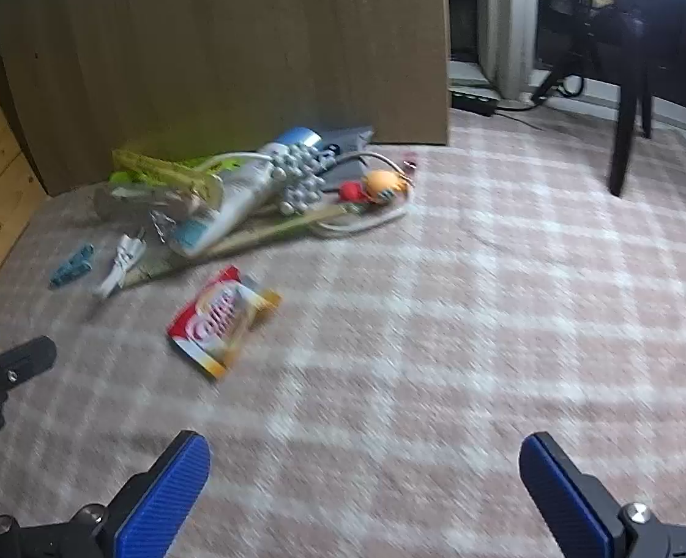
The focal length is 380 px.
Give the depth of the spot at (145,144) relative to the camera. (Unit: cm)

36.5

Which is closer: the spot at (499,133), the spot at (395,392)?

spot at (395,392)

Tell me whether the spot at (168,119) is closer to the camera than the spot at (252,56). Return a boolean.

false

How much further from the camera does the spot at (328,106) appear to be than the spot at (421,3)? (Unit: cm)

8.0

